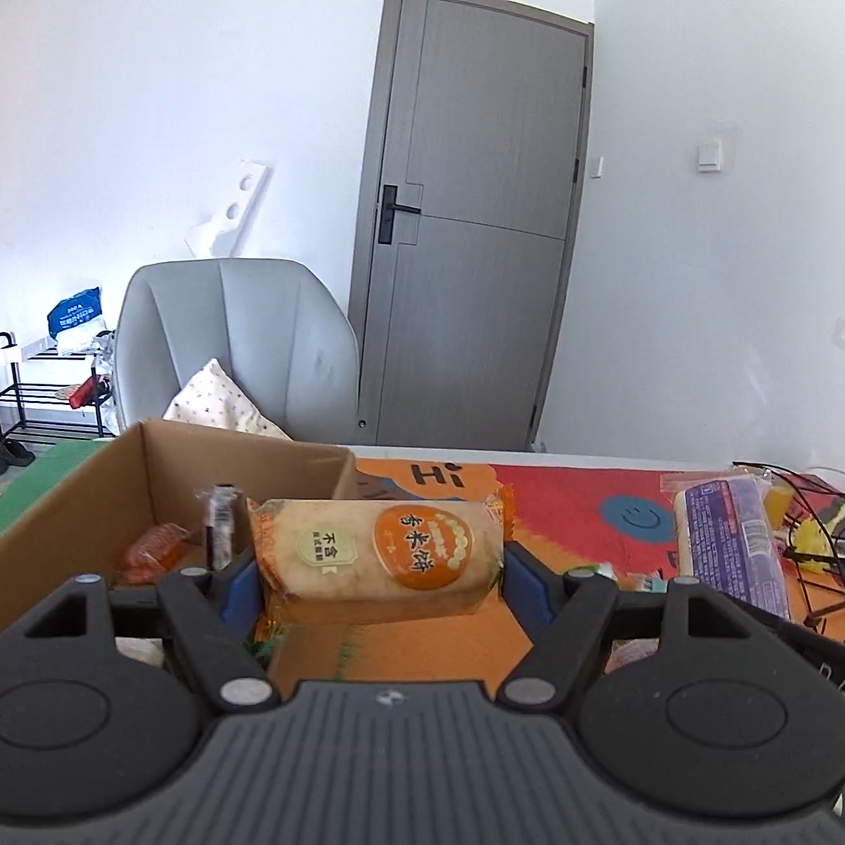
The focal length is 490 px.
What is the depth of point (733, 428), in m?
0.891
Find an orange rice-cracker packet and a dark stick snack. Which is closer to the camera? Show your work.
Orange rice-cracker packet: at (379, 553), depth ≈ 12.2 cm
Dark stick snack: at (220, 527), depth ≈ 29.2 cm
Depths: 12.2 < 29.2
Answer: orange rice-cracker packet
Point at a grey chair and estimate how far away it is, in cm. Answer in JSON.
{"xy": [240, 345], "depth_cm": 86.3}
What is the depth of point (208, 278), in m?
0.822
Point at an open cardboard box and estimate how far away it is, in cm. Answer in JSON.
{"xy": [38, 520], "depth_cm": 19.5}
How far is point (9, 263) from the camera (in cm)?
155.2
